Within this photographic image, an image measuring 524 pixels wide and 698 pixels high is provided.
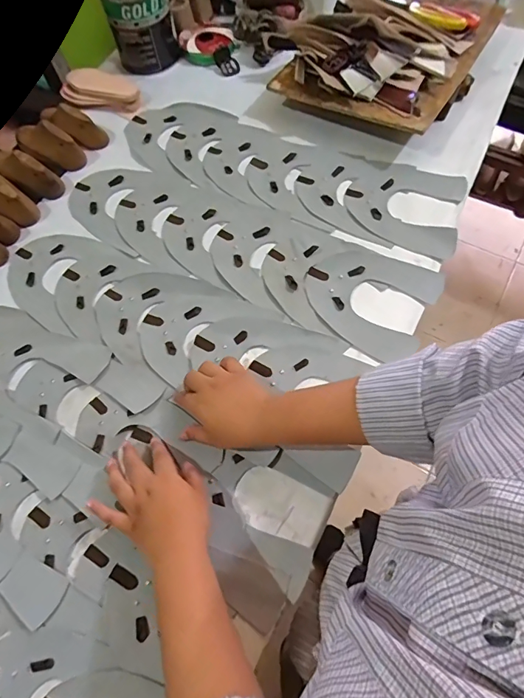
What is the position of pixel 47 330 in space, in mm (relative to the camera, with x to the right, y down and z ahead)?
(-280, -25, 553)

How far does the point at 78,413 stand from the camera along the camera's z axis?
50.7 centimetres

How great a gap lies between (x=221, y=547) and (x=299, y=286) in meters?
0.327

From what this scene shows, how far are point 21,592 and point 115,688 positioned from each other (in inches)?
5.23

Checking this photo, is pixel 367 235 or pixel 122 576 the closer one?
pixel 122 576

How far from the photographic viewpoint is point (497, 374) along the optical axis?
0.314 meters

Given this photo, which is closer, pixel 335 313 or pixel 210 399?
pixel 210 399

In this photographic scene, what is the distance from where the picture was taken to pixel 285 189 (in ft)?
2.087

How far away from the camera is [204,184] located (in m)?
0.646

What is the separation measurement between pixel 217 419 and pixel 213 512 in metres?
0.103

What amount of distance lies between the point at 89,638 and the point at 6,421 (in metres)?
0.256

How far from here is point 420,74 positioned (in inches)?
24.47

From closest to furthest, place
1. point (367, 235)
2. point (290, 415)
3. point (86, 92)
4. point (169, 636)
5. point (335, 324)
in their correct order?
point (169, 636) → point (290, 415) → point (335, 324) → point (367, 235) → point (86, 92)

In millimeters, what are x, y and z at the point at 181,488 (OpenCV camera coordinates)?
(-79, 136, 414)

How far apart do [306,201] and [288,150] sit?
0.104 metres

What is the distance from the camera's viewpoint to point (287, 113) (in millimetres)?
706

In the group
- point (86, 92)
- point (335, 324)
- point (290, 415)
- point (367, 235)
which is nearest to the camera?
point (290, 415)

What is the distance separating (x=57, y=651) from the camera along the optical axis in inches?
16.03

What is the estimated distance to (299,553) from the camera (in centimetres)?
43.3

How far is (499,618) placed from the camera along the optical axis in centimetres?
15.8

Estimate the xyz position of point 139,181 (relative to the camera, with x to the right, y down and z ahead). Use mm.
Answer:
(-190, -258, 654)

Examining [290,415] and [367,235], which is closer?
[290,415]

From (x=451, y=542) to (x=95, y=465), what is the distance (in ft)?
1.304
